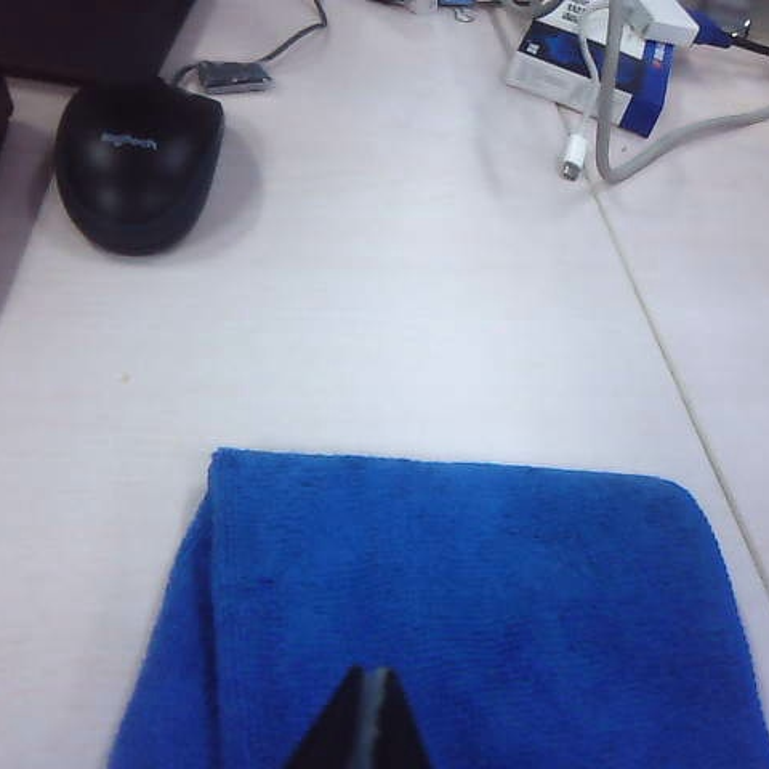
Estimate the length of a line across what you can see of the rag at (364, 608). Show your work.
Actual size ≈ 16.8 cm
Opposite edges: (162, 608), (737, 608)
Apparent size = 737 - 162 = 575 px
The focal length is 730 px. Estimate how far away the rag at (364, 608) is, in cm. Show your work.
Depth = focal length × actual size / apparent size = 730 × 16.8 / 575 = 21.3 cm
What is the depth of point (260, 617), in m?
0.19
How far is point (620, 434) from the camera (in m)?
0.29
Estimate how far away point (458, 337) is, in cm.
30.6
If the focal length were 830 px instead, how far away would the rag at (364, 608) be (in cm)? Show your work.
Depth = focal length × actual size / apparent size = 830 × 16.8 / 575 = 24.3 cm
